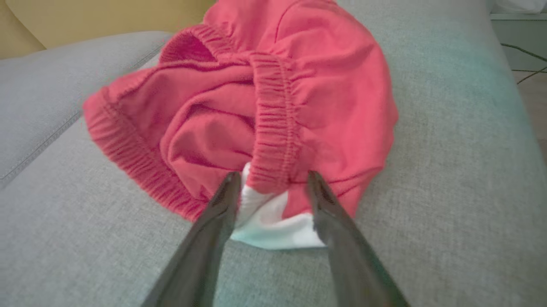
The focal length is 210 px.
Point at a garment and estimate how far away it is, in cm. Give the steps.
Pixel: (324, 76)
Endpoints: (161, 204), (377, 42)
Size in the image = √((377 − 161)² + (204 − 42)²) = 270 px
Real size ≈ 13.7 cm
Distance = focal length × real size / size in the image = 210 × 13.7 / 270 = 10.7 cm
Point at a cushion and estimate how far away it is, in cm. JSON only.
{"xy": [448, 179], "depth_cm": 11.5}
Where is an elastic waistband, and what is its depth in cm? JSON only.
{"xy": [273, 140], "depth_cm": 9.2}
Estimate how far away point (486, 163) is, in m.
0.118
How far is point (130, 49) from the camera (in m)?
0.502
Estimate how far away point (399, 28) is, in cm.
21.6
